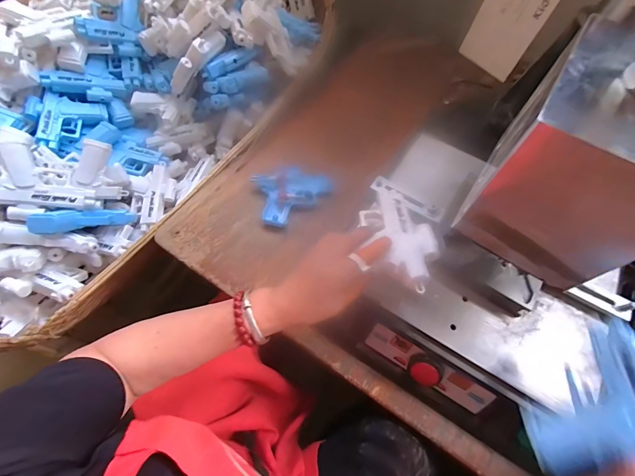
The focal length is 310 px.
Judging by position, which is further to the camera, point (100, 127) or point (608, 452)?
point (100, 127)

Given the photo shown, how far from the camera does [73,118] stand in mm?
620

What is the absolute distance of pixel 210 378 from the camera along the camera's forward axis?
45.7 centimetres

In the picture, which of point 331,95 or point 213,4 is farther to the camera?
point 331,95

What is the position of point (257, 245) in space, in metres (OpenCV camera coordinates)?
(-0.104, 0.014, 0.541)

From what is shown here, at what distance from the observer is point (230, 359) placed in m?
0.470

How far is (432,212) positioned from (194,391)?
434mm

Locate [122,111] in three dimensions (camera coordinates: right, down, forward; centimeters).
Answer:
(-43.2, -28.2, 69.2)

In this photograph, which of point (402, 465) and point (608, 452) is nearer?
point (608, 452)

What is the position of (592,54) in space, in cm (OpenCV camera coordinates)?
(23.4, -15.6, 26.6)

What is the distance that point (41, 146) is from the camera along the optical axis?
570 mm

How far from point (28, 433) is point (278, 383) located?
0.303 meters

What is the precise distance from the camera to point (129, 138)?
0.703 meters

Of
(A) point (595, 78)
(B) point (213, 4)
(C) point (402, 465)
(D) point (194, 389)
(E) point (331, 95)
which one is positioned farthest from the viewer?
(E) point (331, 95)

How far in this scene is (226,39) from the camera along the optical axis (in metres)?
0.655

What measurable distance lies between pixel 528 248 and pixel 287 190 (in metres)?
0.390

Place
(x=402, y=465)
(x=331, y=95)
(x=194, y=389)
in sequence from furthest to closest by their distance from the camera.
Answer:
(x=331, y=95)
(x=194, y=389)
(x=402, y=465)

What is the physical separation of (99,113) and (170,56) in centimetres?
19.3

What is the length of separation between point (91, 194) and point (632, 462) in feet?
2.506

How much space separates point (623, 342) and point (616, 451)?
0.326ft

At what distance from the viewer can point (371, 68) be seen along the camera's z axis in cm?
76.7

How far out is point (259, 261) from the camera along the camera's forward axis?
0.531 metres

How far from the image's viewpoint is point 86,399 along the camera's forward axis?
12.19 inches
